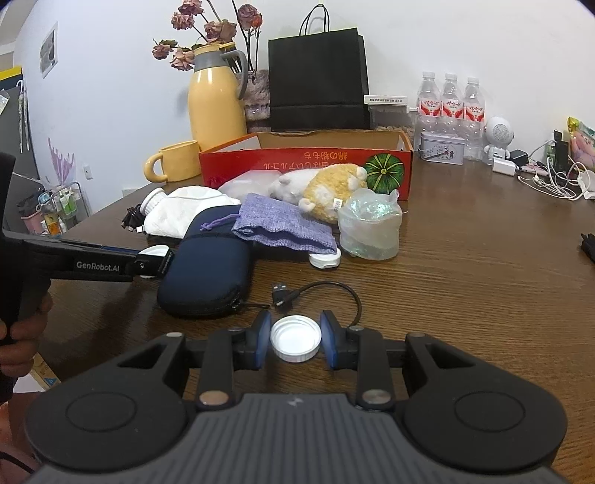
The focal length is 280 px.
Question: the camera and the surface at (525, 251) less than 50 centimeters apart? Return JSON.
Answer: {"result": true}

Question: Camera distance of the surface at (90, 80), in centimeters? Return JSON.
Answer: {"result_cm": 95.8}

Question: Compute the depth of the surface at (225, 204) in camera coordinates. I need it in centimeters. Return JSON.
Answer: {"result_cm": 31.9}

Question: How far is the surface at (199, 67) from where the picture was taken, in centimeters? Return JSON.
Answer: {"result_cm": 53.1}

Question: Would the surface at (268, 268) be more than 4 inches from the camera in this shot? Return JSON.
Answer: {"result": true}

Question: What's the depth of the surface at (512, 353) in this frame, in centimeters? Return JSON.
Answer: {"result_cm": 13.3}

